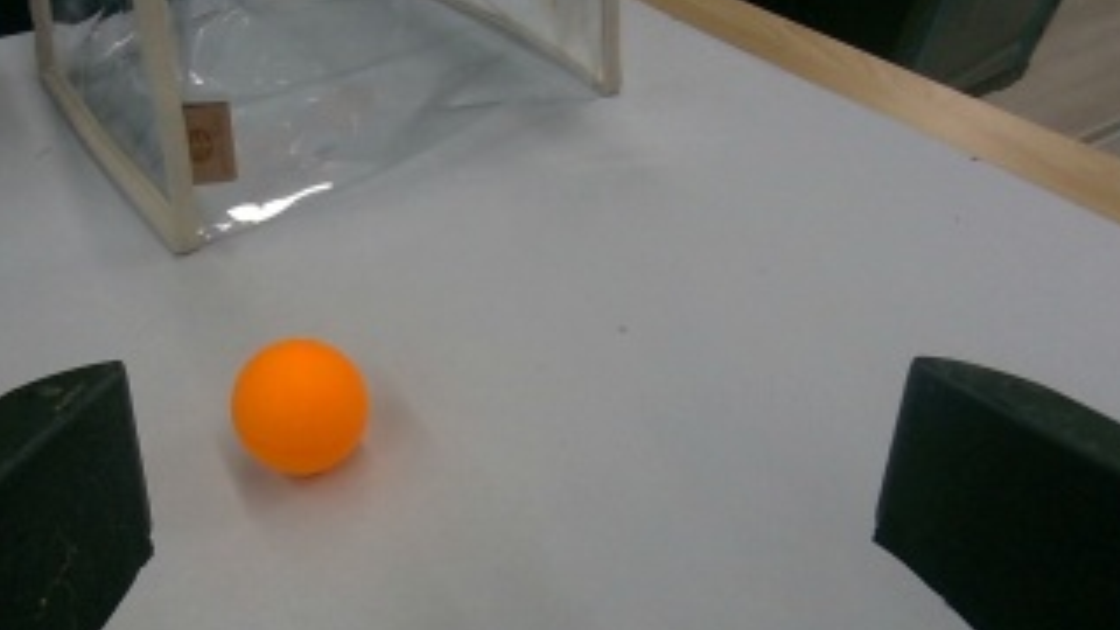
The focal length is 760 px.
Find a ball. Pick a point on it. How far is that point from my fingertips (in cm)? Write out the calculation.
Where the fingertips would meet: at (516, 460), depth ≈ 11.2 cm
Ball: at (299, 407), depth ≈ 21.2 cm
Forward = object depth − fingertip depth = 21.2 − 11.2 = 10.0 cm
Right of the fingertips ≈ -5.2 cm
Down from the fingertips ≈ -0.7 cm
Distance = √(forward² + right² + down²) = √(10.0² + (-5.2)² + (-0.7)²) = 11.3 cm
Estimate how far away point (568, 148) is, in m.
0.36
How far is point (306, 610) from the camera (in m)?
0.20
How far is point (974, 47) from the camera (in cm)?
154.3
